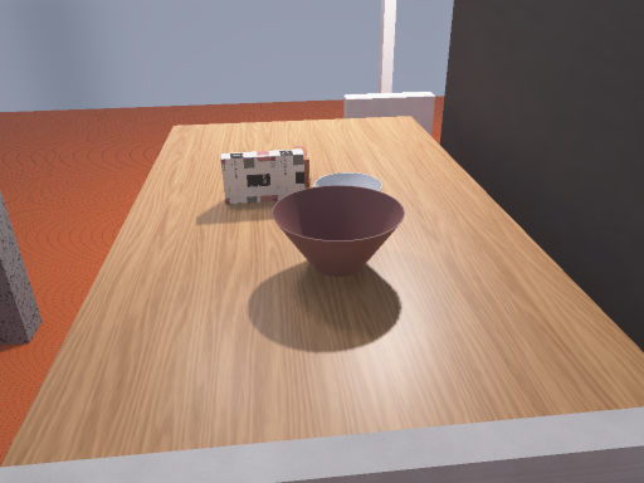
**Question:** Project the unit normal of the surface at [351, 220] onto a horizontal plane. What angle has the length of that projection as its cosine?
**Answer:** around 33°

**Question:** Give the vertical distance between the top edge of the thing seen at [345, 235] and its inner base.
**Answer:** around 0.100 m

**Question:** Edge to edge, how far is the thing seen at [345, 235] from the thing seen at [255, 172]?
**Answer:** around 0.188 m

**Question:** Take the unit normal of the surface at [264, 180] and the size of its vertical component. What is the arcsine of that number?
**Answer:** around 0°

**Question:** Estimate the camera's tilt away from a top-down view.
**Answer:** around 62°

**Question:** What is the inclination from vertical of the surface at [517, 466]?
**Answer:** around 0°

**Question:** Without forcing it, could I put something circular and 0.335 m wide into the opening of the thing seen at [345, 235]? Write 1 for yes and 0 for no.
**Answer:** 0

